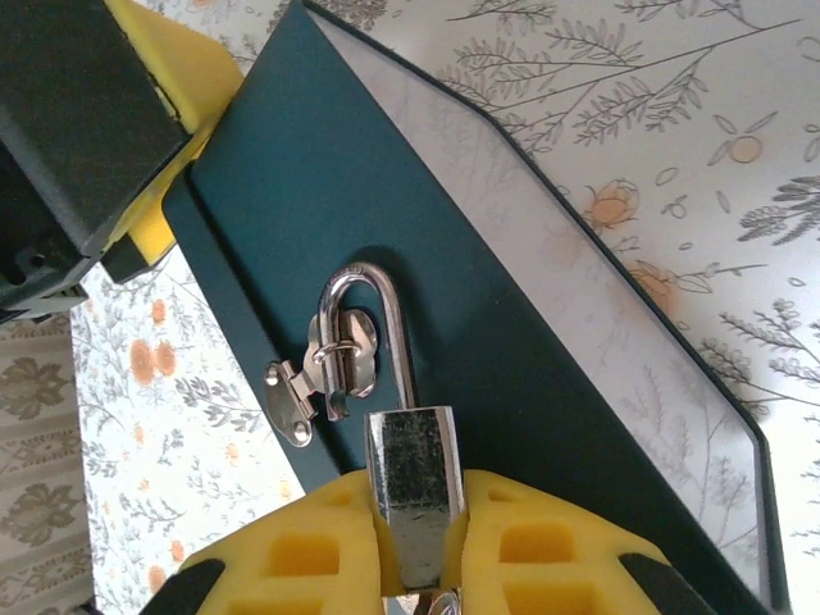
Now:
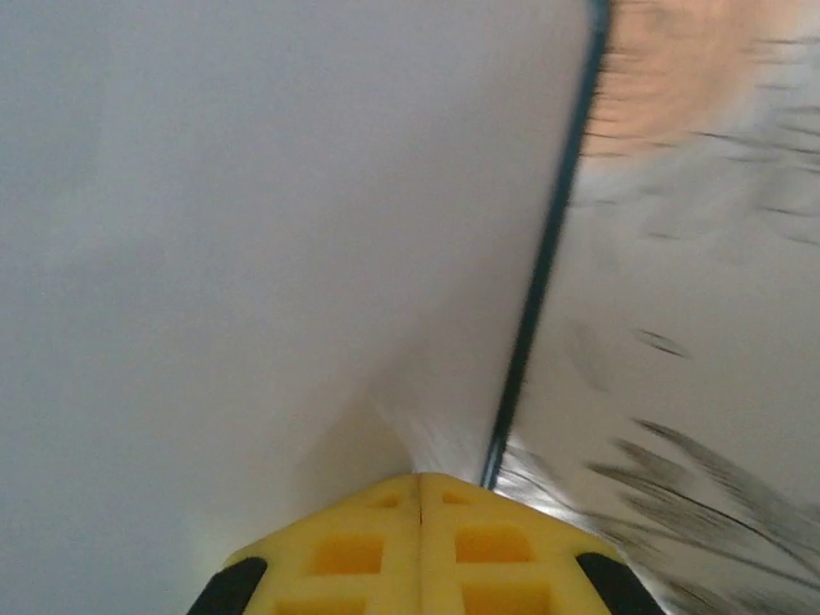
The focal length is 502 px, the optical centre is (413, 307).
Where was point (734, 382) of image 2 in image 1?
out of view
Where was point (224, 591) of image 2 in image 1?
on the gripper
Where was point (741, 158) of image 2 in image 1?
out of view
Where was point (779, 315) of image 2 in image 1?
out of view
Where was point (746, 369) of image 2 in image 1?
out of view
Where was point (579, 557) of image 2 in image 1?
on the gripper
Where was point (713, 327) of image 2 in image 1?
out of view
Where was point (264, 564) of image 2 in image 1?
on the gripper
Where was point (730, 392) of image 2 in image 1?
out of view
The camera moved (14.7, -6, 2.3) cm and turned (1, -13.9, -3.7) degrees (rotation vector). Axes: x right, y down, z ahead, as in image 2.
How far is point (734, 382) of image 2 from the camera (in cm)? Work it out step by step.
Same point in image 1: out of view, so can't triangulate
Depth by eye ≈ 7.4 cm
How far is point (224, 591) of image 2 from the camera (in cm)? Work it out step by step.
Same point in image 1: it moves with the camera, so can't triangulate
Depth by eye ≈ 5.7 cm
